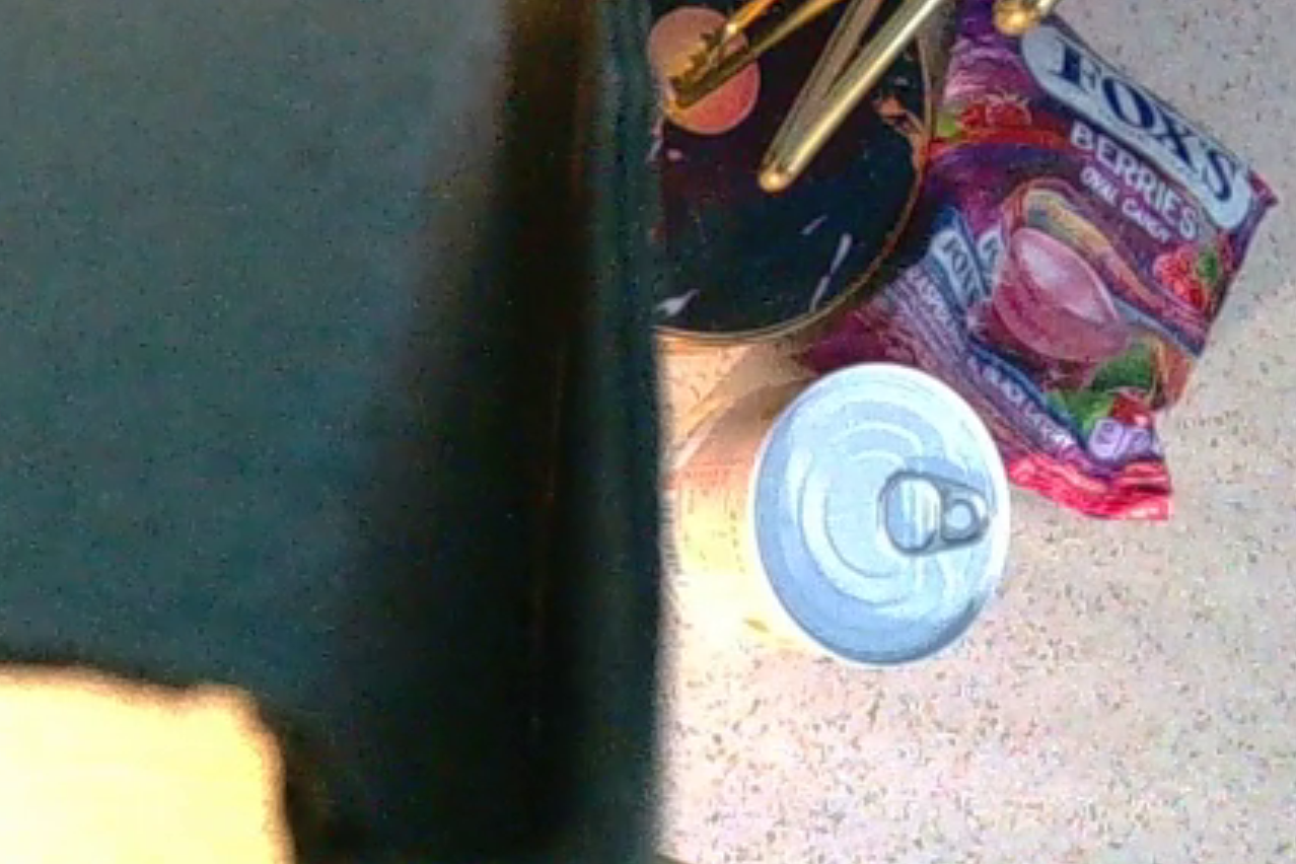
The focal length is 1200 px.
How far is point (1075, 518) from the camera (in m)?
0.389
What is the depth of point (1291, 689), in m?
0.415
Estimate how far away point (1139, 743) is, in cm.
39.3
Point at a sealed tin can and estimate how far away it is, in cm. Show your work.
Position in the image: (883, 512)
Endpoints: (839, 372), (839, 658)
Span in the image = 658 - 372 = 286 px
True span ≈ 6.9 cm
Distance from the camera = focal length · true span / span in the image = 1200 · 6.9 / 286 = 29.0 cm
